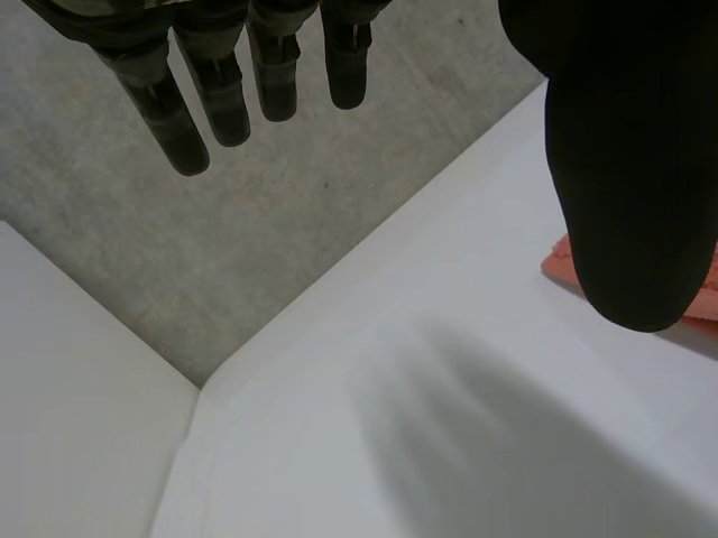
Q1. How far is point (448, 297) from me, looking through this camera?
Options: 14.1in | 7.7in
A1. 14.1in

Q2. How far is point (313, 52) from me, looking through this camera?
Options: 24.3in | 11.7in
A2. 24.3in

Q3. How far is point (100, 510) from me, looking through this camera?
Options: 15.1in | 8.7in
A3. 15.1in

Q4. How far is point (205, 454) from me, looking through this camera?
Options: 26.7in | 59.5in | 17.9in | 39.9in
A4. 17.9in

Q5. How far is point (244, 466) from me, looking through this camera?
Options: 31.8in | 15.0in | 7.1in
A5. 15.0in

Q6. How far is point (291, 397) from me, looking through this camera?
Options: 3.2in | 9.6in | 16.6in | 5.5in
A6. 16.6in

